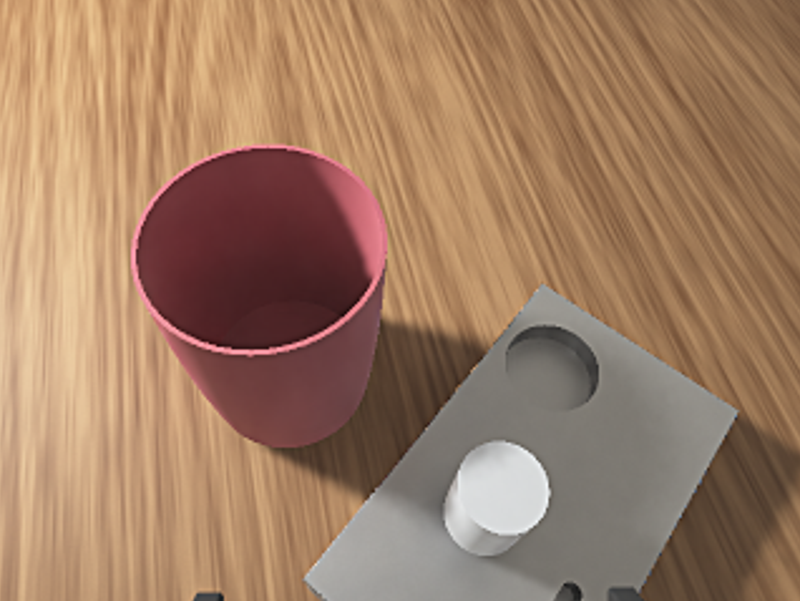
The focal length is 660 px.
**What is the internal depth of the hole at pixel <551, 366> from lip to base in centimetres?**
1.2 cm.

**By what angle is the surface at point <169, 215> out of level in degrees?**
89 degrees.

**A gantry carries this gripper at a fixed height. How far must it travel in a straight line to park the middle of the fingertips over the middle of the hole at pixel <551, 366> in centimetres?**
11.5 cm.

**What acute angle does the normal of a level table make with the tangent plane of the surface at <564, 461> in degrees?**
90 degrees.

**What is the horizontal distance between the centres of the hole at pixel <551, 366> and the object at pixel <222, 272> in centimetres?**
10.8 cm.

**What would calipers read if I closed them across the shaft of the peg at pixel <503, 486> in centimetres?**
2.8 cm.

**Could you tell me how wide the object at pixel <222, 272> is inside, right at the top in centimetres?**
7.5 cm.

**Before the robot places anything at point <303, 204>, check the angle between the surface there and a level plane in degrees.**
89 degrees.

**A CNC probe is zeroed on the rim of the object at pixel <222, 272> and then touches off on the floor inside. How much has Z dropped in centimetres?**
9.7 cm.

